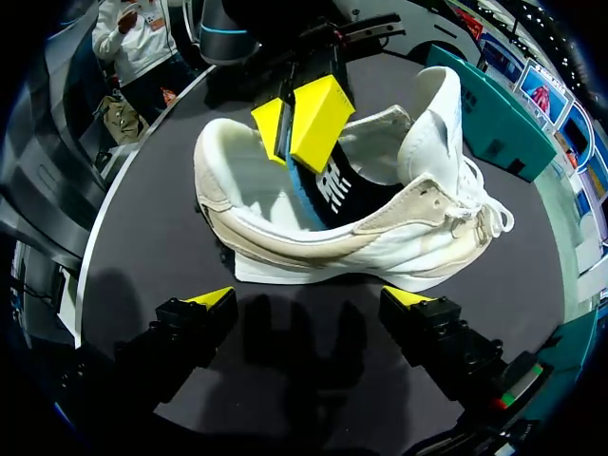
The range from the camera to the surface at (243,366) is 0.129 meters.
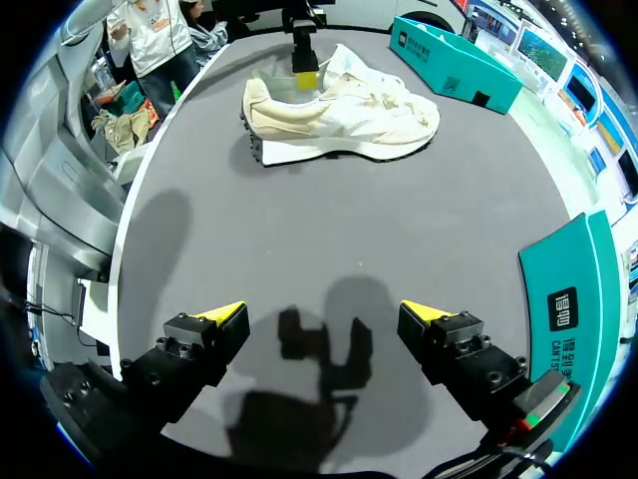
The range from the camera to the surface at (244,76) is 0.403 meters.
